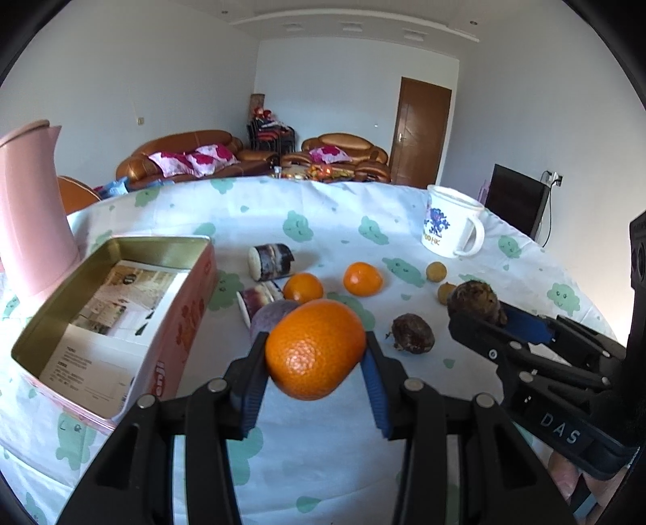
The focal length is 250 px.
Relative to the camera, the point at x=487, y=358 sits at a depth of 10.3 centimeters.
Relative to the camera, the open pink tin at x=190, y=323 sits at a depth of 17.8 centimeters.
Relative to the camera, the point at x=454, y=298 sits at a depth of 14.1 centimeters.
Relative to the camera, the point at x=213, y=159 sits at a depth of 238.3 centimeters.
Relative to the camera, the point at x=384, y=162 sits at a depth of 345.1 centimeters.
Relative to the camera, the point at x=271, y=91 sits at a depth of 350.8 centimeters.
